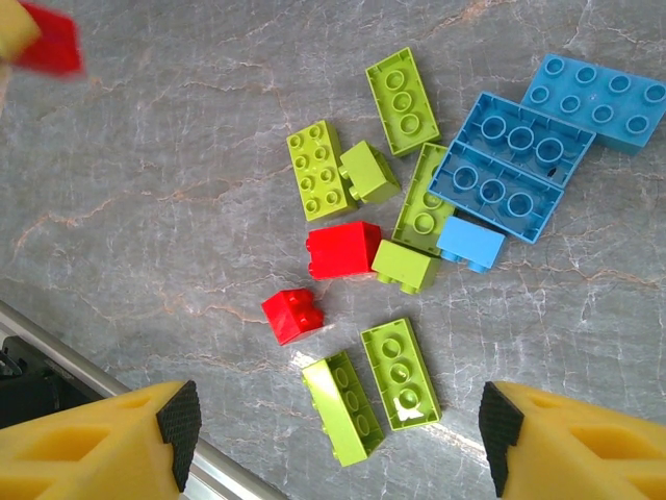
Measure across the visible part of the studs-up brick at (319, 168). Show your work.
Real span: about 6.4 cm
Edge pixels: (308, 127), (332, 215)
Span in pixels = sqrt((332 - 308)^2 + (215 - 127)^2) = 91 px
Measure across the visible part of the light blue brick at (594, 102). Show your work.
Real span: about 3.1 cm
Edge pixels: (582, 127), (612, 69)
Span in pixels = sqrt((612 - 582)^2 + (127 - 69)^2) = 65 px
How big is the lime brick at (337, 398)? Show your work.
Real span: about 6.3 cm
Edge pixels: (320, 360), (365, 459)
Span in pixels = sqrt((365 - 320)^2 + (459 - 360)^2) = 109 px
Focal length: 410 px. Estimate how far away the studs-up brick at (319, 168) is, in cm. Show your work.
Depth = focal length * real span / span in pixels = 410 * 6.4 / 91 = 28.8 cm
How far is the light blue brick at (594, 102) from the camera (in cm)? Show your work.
Depth = focal length * real span / span in pixels = 410 * 3.1 / 65 = 19.6 cm
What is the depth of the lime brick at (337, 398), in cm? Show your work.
Depth = focal length * real span / span in pixels = 410 * 6.3 / 109 = 23.7 cm
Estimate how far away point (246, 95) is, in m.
0.333
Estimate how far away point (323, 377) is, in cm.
25.4
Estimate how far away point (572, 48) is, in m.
0.230
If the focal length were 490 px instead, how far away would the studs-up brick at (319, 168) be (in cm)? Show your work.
Depth = focal length * real span / span in pixels = 490 * 6.4 / 91 = 34.5 cm
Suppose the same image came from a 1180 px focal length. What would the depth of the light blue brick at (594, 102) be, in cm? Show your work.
Depth = focal length * real span / span in pixels = 1180 * 3.1 / 65 = 56.3 cm
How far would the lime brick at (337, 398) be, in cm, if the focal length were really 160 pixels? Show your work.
Depth = focal length * real span / span in pixels = 160 * 6.3 / 109 = 9.2 cm
